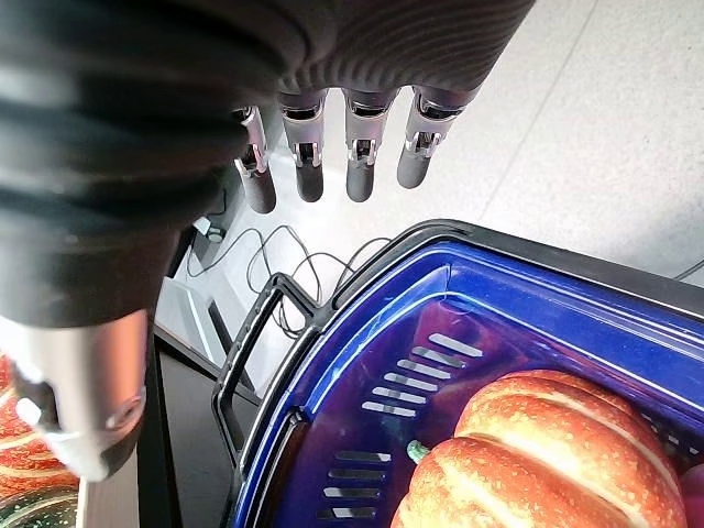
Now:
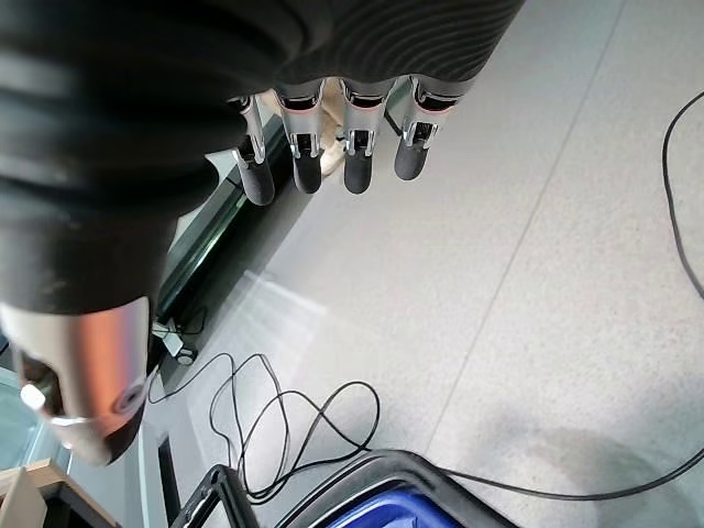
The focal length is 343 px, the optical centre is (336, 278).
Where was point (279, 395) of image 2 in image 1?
[308, 257]
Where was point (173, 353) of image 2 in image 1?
[203, 232]
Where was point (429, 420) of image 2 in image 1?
hidden
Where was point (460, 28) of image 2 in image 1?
on the gripper
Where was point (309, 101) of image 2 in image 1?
on the gripper
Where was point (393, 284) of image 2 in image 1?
hidden
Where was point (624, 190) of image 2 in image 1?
out of view
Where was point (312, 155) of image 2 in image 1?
on the gripper
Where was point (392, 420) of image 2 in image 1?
hidden
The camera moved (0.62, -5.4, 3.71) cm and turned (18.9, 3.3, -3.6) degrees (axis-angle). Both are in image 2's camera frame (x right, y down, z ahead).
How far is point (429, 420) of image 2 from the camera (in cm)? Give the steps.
In image 1: hidden, so can't triangulate
Estimated depth ≈ 63.8 cm
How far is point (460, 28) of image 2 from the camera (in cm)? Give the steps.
In image 1: it moves with the camera, so can't triangulate
Estimated depth ≈ 7.1 cm
